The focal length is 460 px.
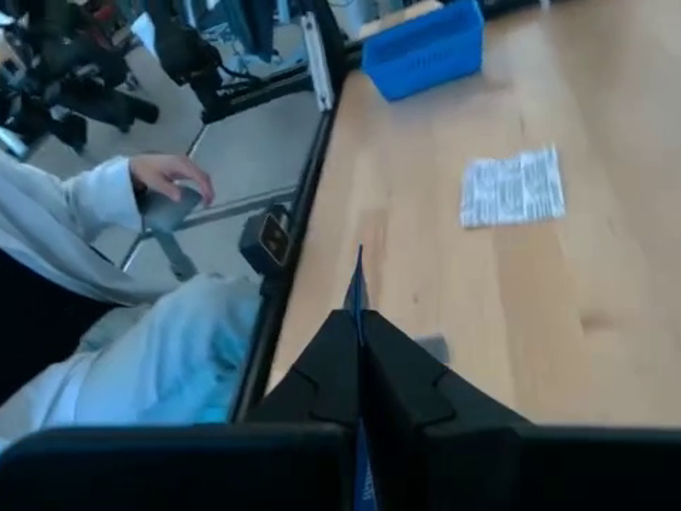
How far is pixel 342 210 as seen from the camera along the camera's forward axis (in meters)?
0.503

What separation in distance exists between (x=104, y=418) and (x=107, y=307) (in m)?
0.229

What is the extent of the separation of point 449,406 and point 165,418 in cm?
59.4

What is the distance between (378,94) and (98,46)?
36.6cm

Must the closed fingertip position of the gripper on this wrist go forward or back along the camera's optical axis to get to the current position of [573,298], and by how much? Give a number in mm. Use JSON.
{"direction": "forward", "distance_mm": 215}

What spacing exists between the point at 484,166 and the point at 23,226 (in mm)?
616

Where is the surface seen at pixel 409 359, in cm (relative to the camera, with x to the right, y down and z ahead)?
(1.2, 1.8, 8.0)

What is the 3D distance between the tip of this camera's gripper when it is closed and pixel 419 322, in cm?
26.1

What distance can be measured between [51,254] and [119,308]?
0.134 m

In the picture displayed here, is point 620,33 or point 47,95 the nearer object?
point 47,95

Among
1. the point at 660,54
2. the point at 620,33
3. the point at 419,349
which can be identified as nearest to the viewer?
the point at 419,349

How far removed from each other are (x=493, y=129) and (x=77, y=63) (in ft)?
1.449

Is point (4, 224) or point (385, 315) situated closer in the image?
point (385, 315)

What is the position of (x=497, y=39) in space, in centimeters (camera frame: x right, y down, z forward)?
(21.3, -29.5, 63.6)

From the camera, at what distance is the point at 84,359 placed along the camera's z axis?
2.020 feet

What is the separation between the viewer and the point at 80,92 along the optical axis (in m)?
0.490

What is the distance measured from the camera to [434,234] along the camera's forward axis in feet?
1.380

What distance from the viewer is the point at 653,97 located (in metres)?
0.433

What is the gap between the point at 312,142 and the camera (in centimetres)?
64.0

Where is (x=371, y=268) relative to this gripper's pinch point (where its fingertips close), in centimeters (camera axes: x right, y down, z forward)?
(2.3, -0.6, 31.4)

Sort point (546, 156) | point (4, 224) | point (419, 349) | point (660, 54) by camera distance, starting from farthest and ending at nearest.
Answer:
point (4, 224) → point (660, 54) → point (546, 156) → point (419, 349)

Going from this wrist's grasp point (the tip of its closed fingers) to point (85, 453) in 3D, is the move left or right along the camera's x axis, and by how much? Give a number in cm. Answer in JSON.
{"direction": "left", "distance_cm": 2.3}

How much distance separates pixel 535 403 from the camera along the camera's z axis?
0.287 m

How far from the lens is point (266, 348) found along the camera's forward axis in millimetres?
403

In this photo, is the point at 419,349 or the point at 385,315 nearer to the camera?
the point at 419,349

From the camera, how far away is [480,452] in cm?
4.7

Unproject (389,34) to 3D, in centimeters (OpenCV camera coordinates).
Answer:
(6.9, -31.6, 66.0)
